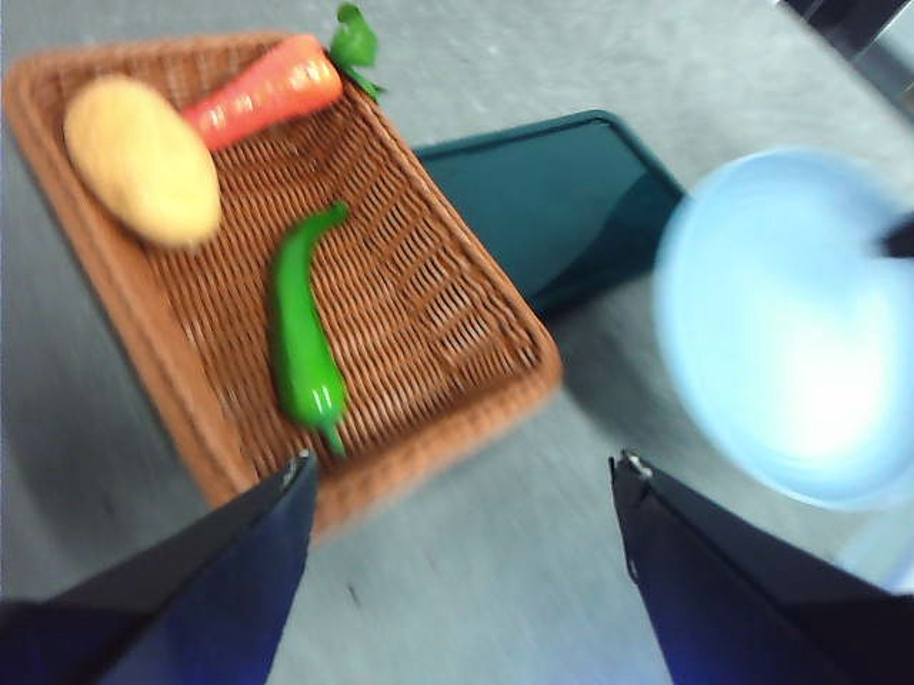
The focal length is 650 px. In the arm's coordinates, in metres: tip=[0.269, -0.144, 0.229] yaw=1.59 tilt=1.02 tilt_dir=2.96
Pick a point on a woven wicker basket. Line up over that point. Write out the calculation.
Woven wicker basket: pixel (459, 307)
Spot straight below the gripper: (324, 665)
Error right in the image ≈ 0.050 m
Error up in the image ≈ 0.189 m
Image right, in the arm's axes = (cos(yaw), sin(yaw)) = (cos(1.59), sin(1.59)) = (-0.019, 1.000)
Image up, in the arm's axes = (-sin(yaw), cos(yaw)) = (-1.000, -0.019)
Move = error right × image right + error up × image up = 0.050 × (-0.019, 1.000) + 0.189 × (-1.000, -0.019) = (-0.190, 0.046) m
Target = tip + move = (0.269, -0.144) + (-0.190, 0.046) = (0.079, -0.098) m
Length of the move = √((-0.190)² + 0.046²) = 0.195 m
Already lined up (within 0.02 m)? 0.195 ≥ 0.02, so no
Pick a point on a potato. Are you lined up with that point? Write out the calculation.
Potato: pixel (140, 159)
Spot straight below the gripper: (324, 665)
Error right in the image ≈ -0.127 m
Error up in the image ≈ 0.206 m
Image right, in the arm's axes = (cos(yaw), sin(yaw)) = (cos(1.59), sin(1.59)) = (-0.019, 1.000)
Image up, in the arm's axes = (-sin(yaw), cos(yaw)) = (-1.000, -0.019)
Move = error right × image right + error up × image up = -0.127 × (-0.019, 1.000) + 0.206 × (-1.000, -0.019) = (-0.204, -0.131) m
Target = tip + move = (0.269, -0.144) + (-0.204, -0.131) = (0.065, -0.275) m
Length of the move = √((-0.204)² + (-0.131)²) = 0.242 m
Lined up (within 0.02 m)? 0.242 ≥ 0.02, so no
